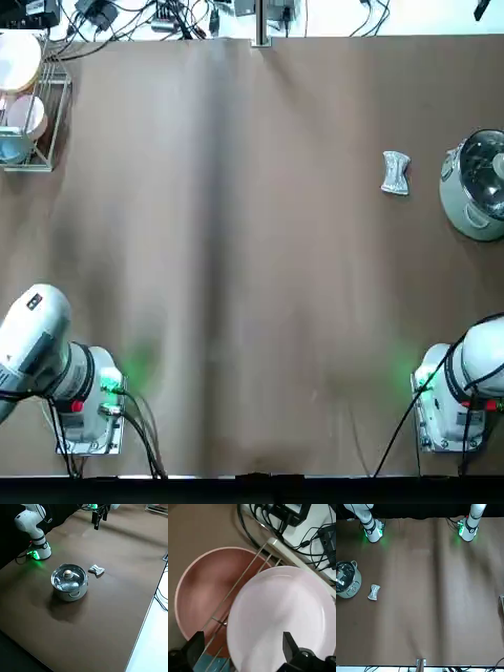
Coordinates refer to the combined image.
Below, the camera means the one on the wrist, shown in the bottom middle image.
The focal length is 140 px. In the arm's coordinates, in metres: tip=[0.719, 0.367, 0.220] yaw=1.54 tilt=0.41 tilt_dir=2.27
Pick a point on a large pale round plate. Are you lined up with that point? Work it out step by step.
Large pale round plate: pixel (282, 619)
Going straight down, the gripper lands at: (238, 629)
Error right in the image ≈ 0.074 m
Error up in the image ≈ 0.011 m
Image right, in the arm's axes = (cos(yaw), sin(yaw)) = (cos(1.54), sin(1.54)) = (0.031, 1.000)
Image up, in the arm's axes = (-sin(yaw), cos(yaw)) = (-1.000, 0.031)
Move = error right × image right + error up × image up = 0.074 × (0.031, 1.000) + 0.011 × (-1.000, 0.031) = (-0.009, 0.074) m
Target = tip + move = (0.719, 0.367) + (-0.009, 0.074) = (0.710, 0.441) m
Distance to move = √((-0.009)² + 0.074²) = 0.075 m
Lined up (within 0.02 m)? 0.075 ≥ 0.02, so no
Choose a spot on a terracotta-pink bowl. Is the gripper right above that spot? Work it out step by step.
Terracotta-pink bowl: pixel (205, 584)
Going straight down, the gripper lands at: (238, 629)
Error right in the image ≈ -0.051 m
Error up in the image ≈ 0.082 m
Image right, in the arm's axes = (cos(yaw), sin(yaw)) = (cos(1.54), sin(1.54)) = (0.031, 1.000)
Image up, in the arm's axes = (-sin(yaw), cos(yaw)) = (-1.000, 0.031)
Move = error right × image right + error up × image up = -0.051 × (0.031, 1.000) + 0.082 × (-1.000, 0.031) = (-0.084, -0.048) m
Target = tip + move = (0.719, 0.367) + (-0.084, -0.048) = (0.635, 0.319) m
Distance to move = √((-0.084)² + (-0.048)²) = 0.097 m
Lined up (within 0.02 m)? 0.097 ≥ 0.02, so no
